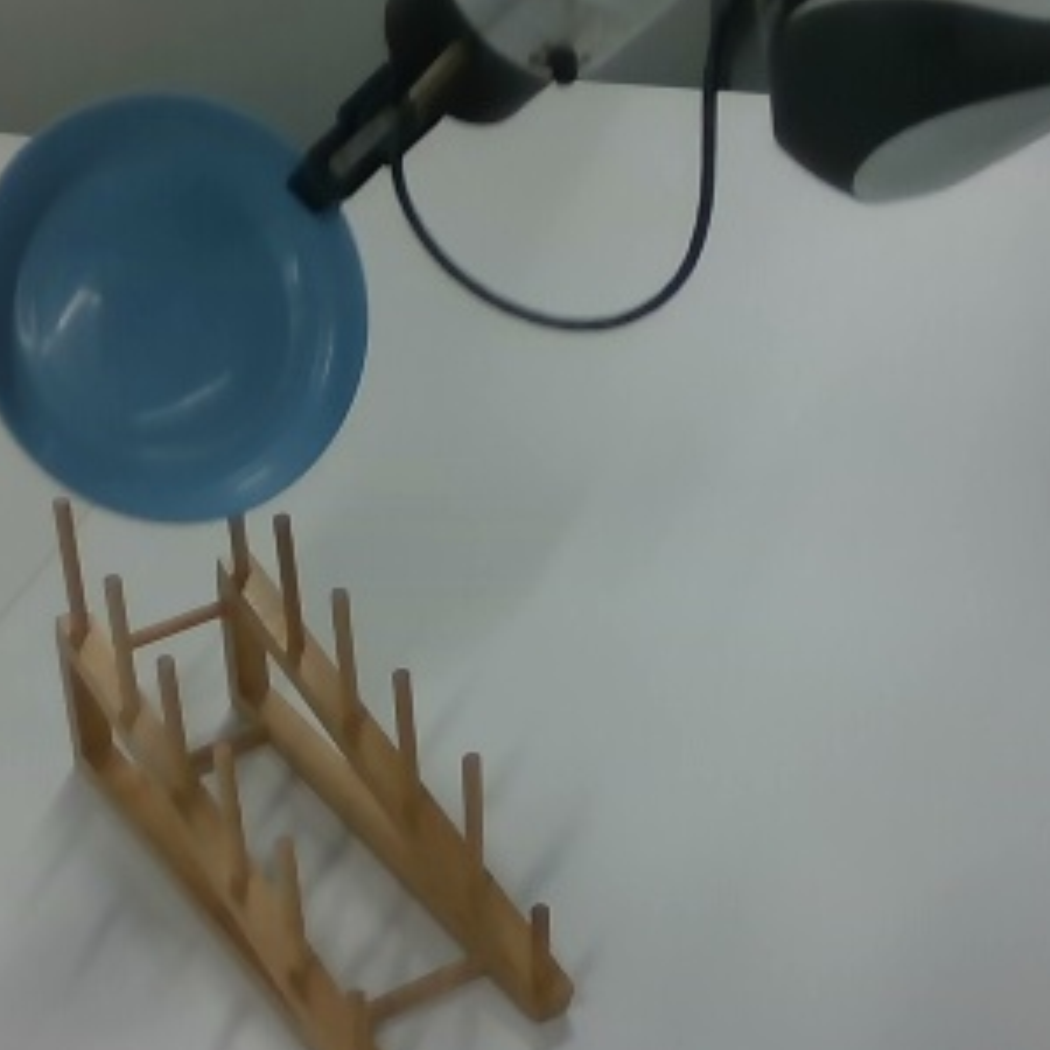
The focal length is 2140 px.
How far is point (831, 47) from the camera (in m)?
0.772
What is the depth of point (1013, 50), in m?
0.752
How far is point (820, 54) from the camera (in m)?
0.773
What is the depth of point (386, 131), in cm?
90.4
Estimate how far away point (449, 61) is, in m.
0.861
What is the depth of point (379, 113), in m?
0.901
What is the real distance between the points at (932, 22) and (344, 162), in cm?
25.5
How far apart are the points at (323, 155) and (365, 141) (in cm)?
1.9
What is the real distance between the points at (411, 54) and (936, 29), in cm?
21.7
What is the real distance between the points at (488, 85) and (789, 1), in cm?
13.0
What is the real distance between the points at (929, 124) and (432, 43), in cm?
20.6
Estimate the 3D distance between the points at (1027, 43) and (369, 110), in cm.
27.1
